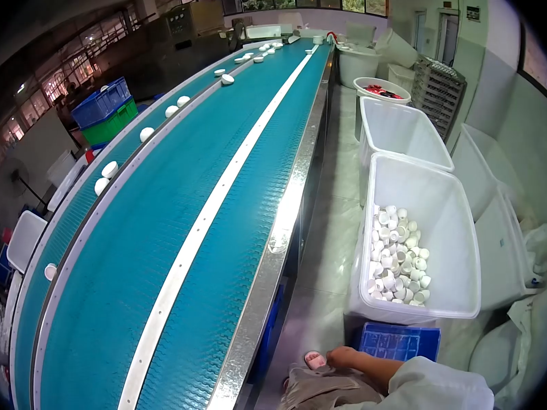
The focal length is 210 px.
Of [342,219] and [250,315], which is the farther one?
[342,219]

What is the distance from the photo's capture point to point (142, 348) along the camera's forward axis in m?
0.38

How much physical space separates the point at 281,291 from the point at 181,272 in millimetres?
688

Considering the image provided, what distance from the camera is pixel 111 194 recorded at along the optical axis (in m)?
0.75

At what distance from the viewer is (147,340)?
0.40 m

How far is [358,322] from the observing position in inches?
39.12

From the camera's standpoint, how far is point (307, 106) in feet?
3.45

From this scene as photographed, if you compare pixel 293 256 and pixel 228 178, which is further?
pixel 293 256

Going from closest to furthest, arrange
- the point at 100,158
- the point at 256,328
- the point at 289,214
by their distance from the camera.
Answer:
the point at 256,328
the point at 289,214
the point at 100,158

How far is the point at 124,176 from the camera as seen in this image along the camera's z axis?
0.81 meters

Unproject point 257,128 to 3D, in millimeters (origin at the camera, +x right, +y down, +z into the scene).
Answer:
(-71, -350, 927)

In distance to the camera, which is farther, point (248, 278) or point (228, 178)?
point (228, 178)

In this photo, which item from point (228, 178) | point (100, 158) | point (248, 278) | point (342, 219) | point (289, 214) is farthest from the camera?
point (342, 219)

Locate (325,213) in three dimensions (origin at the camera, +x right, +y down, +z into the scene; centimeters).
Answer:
(38.7, 6.2, 155.1)

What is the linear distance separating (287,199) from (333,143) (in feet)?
5.89

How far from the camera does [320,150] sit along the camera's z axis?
5.328ft

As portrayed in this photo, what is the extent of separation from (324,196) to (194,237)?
3.936 feet

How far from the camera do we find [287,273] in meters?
1.11

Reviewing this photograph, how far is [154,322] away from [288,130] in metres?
0.89

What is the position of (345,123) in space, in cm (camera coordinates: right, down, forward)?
(99.1, -112.8, 265.1)

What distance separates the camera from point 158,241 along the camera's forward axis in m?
0.59

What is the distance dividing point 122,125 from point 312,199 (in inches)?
72.13

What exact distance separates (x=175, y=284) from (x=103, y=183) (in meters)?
0.70
